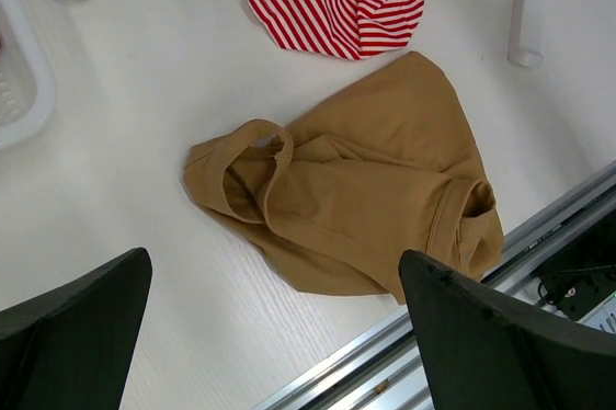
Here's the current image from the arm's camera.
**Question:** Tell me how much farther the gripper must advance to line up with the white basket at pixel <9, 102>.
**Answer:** Projected onto the approach axis, the distance from the fingertips to the white basket at pixel <9, 102> comes to 23.6 centimetres.

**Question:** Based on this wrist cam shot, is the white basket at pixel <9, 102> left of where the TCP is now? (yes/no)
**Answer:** Yes.

